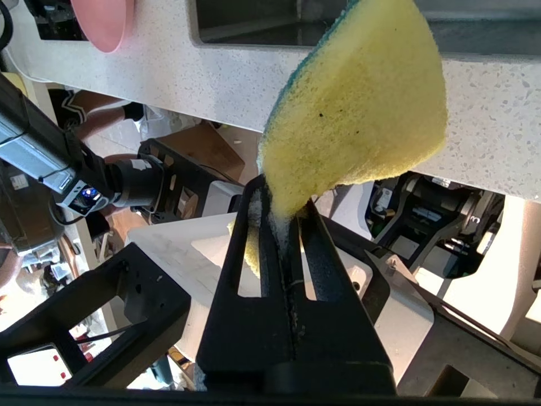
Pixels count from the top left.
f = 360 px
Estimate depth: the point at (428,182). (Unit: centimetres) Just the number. 103
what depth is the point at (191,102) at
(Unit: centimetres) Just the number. 53
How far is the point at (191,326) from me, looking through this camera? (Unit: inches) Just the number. 11
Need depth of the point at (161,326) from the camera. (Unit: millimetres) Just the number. 272
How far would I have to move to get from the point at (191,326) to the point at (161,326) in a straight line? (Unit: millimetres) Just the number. 25
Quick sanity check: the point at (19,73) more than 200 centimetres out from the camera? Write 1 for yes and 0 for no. 0
